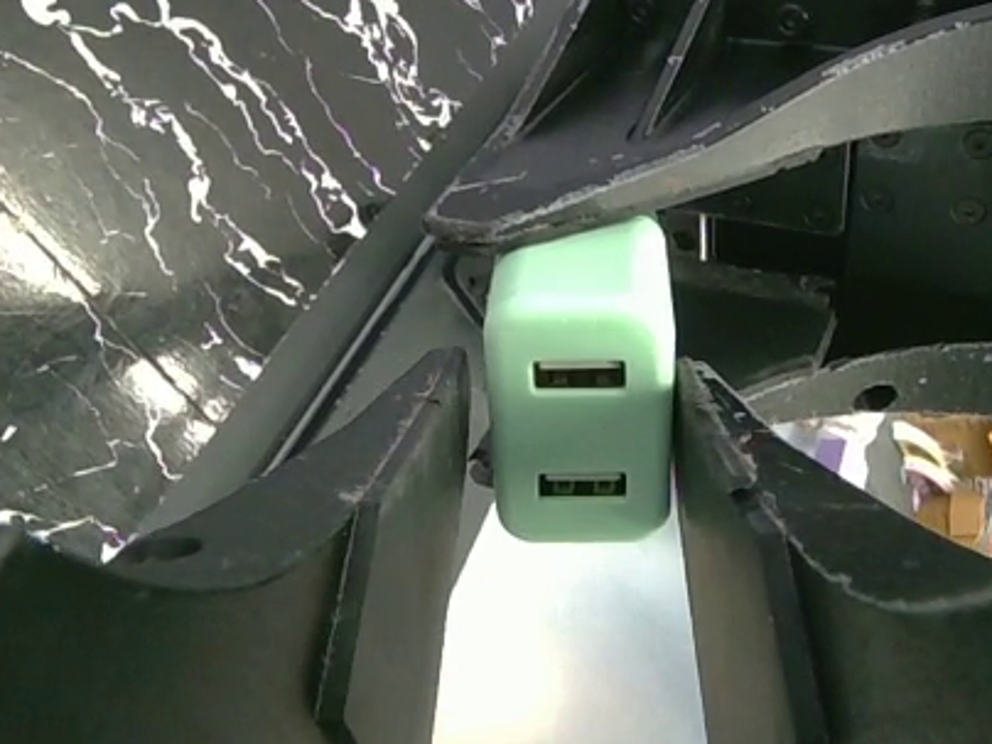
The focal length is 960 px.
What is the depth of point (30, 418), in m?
0.36
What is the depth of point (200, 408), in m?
0.41
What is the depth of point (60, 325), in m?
0.37
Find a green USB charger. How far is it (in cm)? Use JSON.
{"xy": [580, 317], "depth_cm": 12.3}
